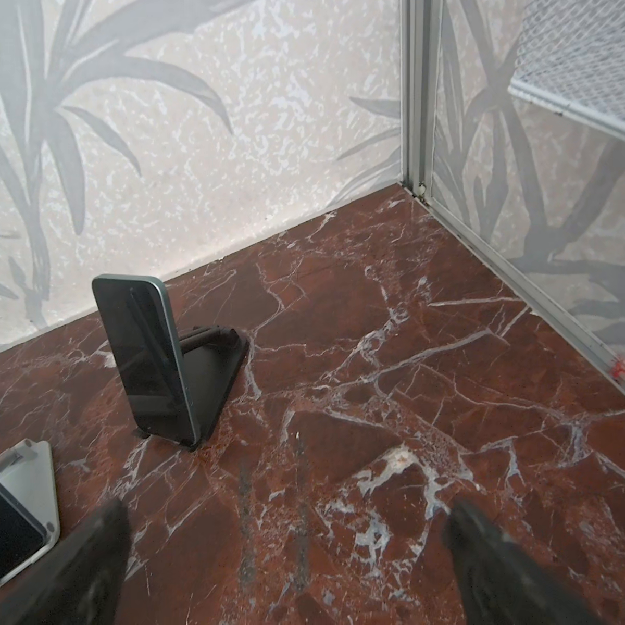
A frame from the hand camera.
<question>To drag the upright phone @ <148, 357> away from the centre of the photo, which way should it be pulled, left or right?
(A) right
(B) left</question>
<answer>B</answer>
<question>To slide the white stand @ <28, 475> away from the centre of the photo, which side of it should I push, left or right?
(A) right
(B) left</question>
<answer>A</answer>
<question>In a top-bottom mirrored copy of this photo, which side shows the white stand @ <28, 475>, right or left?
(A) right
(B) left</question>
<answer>B</answer>
